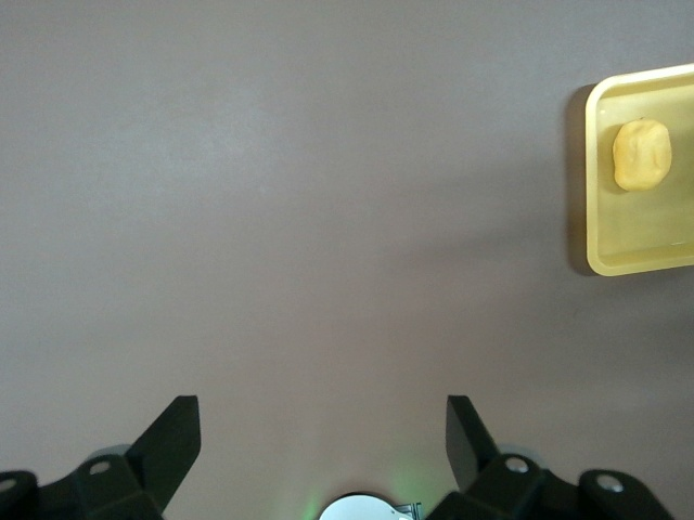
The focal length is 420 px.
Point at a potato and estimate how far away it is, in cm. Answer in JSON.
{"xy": [641, 155], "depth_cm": 53.0}
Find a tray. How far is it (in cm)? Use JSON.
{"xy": [606, 256], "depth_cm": 59.4}
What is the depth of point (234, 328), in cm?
63.6
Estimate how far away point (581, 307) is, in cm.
61.6
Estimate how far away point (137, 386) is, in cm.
66.3
